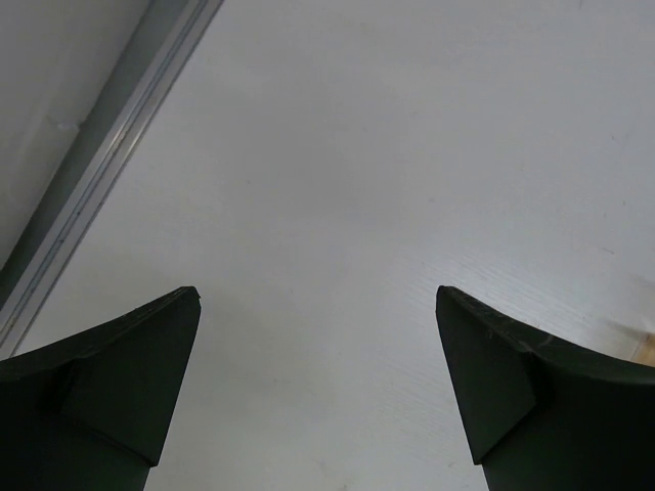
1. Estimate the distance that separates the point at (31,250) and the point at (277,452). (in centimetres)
Around 30.0 centimetres, point to point.
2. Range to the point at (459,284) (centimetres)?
That's 32.4 centimetres.
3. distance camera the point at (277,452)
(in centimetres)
I'd say 30.7 centimetres.
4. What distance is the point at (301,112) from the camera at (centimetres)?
34.9 centimetres, roughly.
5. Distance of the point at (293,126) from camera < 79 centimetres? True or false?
true
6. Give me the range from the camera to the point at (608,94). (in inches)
Close to 13.6 inches.
